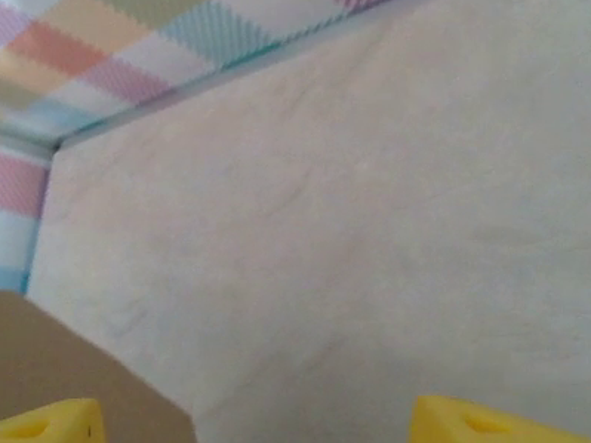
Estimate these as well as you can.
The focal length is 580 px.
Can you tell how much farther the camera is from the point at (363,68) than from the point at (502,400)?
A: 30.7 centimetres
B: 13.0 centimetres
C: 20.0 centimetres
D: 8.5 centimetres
B
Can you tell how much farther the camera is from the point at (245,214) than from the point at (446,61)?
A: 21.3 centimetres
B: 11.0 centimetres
B
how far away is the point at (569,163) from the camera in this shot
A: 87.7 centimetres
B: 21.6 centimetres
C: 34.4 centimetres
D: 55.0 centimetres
C
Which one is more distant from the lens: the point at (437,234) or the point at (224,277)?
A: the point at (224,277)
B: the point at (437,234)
A
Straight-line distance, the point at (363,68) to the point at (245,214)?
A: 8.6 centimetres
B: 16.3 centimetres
B
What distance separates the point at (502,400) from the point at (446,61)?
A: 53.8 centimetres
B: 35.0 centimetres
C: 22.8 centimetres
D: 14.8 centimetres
C
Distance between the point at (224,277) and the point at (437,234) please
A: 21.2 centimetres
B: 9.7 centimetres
A
